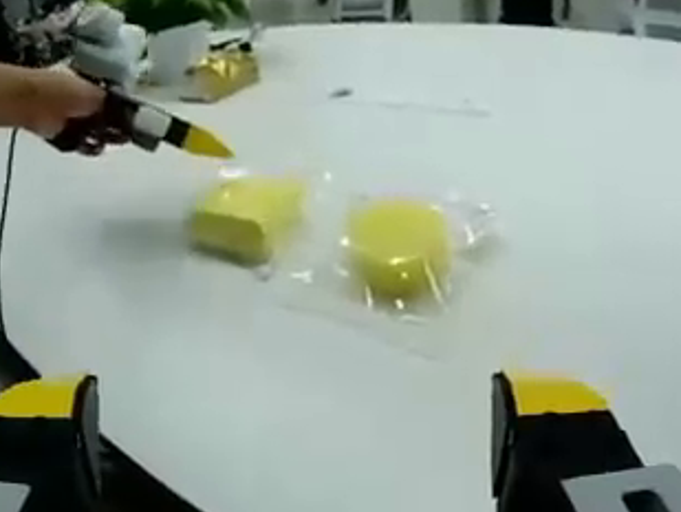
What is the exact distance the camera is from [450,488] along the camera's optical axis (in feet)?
0.723

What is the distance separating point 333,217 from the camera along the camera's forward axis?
438 millimetres

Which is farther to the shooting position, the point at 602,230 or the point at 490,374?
the point at 602,230

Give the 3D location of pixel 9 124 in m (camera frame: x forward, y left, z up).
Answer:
(0.332, 0.298, 0.108)

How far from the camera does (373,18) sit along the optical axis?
10.437 ft

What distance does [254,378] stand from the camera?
0.976 feet

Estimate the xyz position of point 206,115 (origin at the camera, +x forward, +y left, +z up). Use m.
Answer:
(0.729, 0.224, 0.231)

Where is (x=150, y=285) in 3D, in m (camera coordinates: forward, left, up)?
(0.386, 0.164, -0.030)

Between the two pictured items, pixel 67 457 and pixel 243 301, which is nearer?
pixel 67 457

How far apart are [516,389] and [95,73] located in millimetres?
421

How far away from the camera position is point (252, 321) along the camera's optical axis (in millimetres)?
340

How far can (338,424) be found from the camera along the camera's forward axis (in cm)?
26.4

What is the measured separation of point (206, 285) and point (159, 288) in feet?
0.143

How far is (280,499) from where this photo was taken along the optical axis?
22.7 centimetres

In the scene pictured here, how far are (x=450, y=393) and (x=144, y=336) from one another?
22.7 centimetres

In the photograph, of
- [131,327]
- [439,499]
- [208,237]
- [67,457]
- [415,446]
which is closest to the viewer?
[67,457]

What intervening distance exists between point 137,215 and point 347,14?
332.2cm

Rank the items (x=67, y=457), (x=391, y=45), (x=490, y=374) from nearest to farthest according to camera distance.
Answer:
1. (x=67, y=457)
2. (x=490, y=374)
3. (x=391, y=45)

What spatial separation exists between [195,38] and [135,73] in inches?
21.61

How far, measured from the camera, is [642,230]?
0.351 metres

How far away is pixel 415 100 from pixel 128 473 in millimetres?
597

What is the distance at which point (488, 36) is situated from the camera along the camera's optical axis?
0.943m

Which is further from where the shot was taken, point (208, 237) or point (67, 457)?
point (208, 237)
